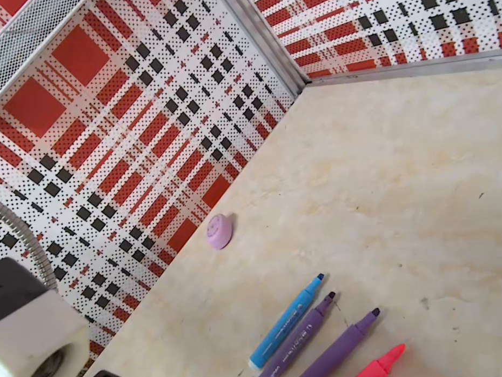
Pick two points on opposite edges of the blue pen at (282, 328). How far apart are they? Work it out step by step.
Actual size ≈ 12.2 cm
Edge pixels: (252, 368), (323, 275)
Size in the image = √((323 - 252)² + (368 - 275)²) = 117 px
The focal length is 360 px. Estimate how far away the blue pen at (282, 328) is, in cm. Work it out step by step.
Depth = focal length × actual size / size in the image = 360 × 12.2 / 117 = 37.5 cm
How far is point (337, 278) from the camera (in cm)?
40.1
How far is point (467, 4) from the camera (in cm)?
46.1
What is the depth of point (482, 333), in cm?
27.5
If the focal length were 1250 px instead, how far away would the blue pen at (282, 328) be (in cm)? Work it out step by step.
Depth = focal length × actual size / size in the image = 1250 × 12.2 / 117 = 130.3 cm
